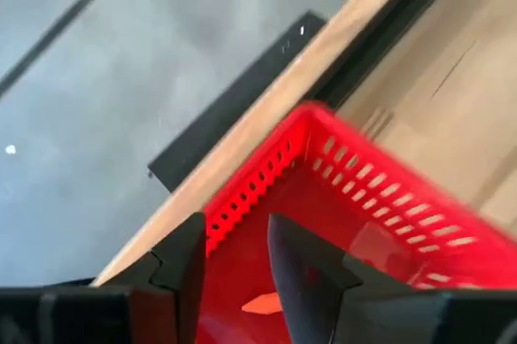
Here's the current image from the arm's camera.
Moving the gripper left: does that take it toward the red bin at pixel column 355, row 191? Reply YES or NO.

NO

Moving the gripper 27 mm ahead, are its fingertips left short of the red bin at pixel column 355, row 191? Reply YES or NO.

YES

To reach the small orange eraser at pixel column 261, row 304, does the red bin at pixel column 355, row 191 need to go left or right, judging by the image?

left

To get to the red bin at pixel column 355, row 191, does the small orange eraser at pixel column 261, row 304 need to travel up or down in the frame?

up

